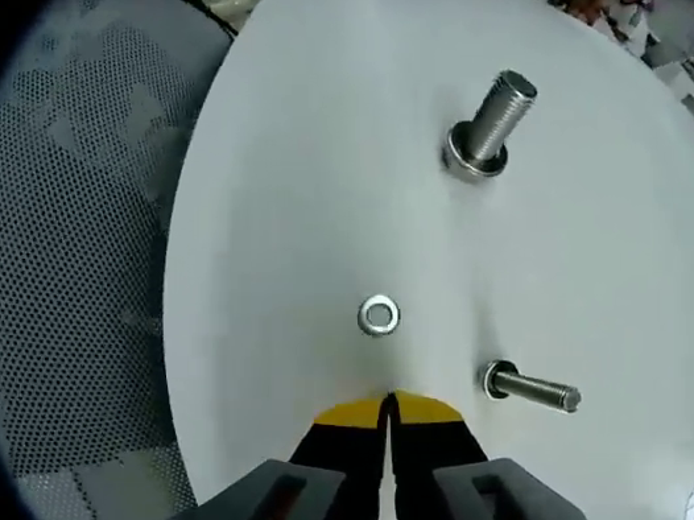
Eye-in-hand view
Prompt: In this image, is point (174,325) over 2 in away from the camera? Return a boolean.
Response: True

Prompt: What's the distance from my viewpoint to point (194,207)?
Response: Approx. 5.5 in

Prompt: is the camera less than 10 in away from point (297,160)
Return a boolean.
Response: True

